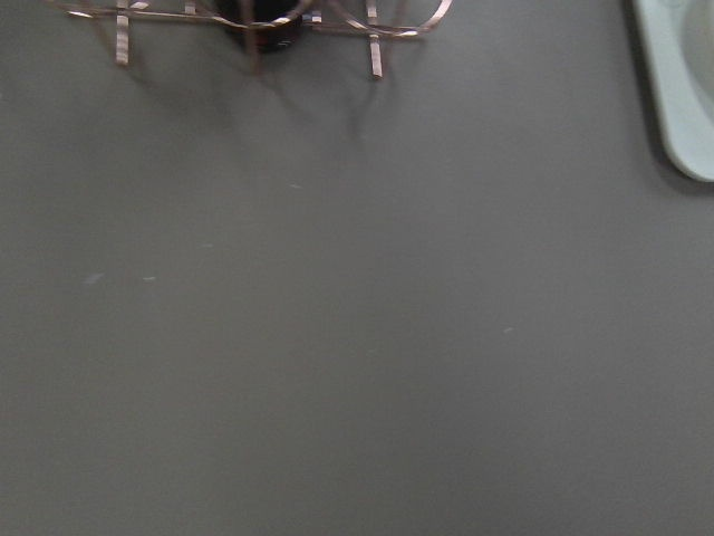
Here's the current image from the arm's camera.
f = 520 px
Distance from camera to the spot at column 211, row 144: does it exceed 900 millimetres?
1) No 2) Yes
1)
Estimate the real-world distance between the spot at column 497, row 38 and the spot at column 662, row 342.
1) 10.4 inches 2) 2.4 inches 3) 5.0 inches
1)
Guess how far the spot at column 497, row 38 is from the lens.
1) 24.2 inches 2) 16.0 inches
2)
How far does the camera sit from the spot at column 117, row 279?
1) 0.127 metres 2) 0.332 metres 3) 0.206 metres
2)
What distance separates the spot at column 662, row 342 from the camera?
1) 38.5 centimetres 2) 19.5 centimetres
1)
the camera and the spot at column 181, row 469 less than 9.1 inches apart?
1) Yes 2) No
2)
